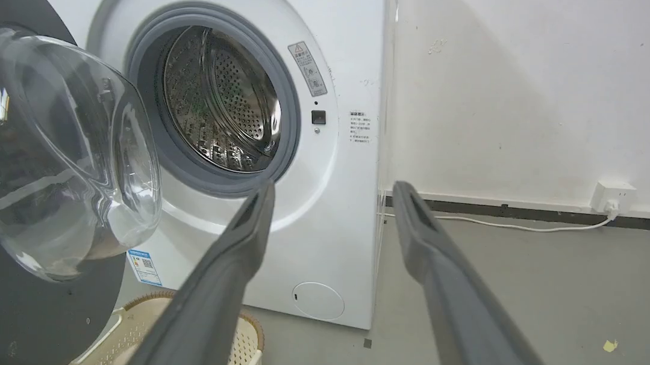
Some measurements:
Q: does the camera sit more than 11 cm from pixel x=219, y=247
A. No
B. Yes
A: A
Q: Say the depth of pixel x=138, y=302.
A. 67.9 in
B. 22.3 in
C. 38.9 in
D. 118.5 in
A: B
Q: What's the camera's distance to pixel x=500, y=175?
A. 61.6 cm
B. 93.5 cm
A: B
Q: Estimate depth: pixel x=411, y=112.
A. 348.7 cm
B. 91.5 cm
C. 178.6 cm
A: B
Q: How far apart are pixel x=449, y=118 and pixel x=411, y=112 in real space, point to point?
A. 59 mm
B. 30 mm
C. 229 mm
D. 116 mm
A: D
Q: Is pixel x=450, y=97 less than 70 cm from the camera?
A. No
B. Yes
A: A
